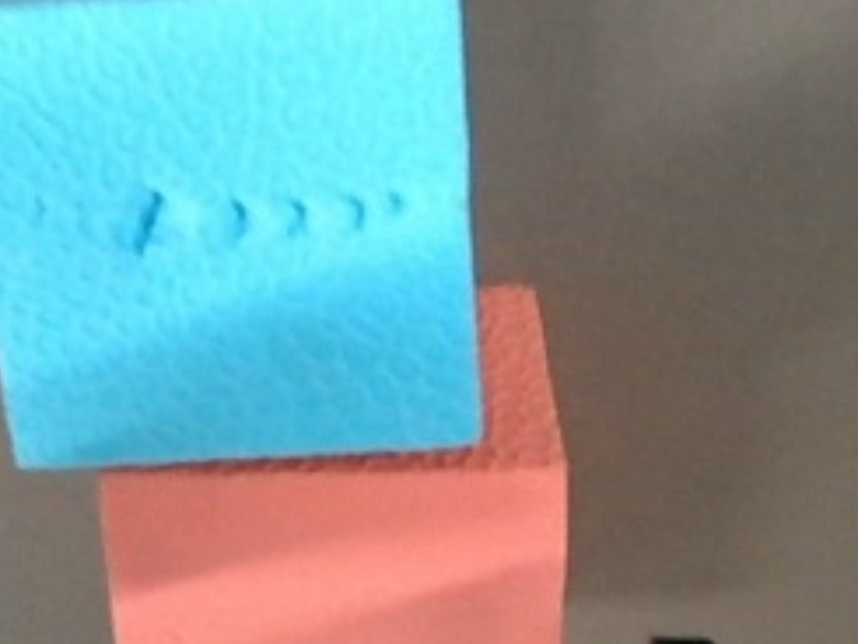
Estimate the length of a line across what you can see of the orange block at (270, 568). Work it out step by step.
Physical span ≈ 5.9 cm
Opposite edges: (110, 568), (562, 568)
Span in pixels = 562 − 110 = 452 px
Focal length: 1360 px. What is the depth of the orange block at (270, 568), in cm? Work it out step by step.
Depth = focal length × physical span / span in pixels = 1360 × 5.9 / 452 = 17.8 cm
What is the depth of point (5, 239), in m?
0.163
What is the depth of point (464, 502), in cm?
17.2
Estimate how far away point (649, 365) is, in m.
0.228
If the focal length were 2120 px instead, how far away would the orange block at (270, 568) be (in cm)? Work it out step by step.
Depth = focal length × physical span / span in pixels = 2120 × 5.9 / 452 = 27.7 cm
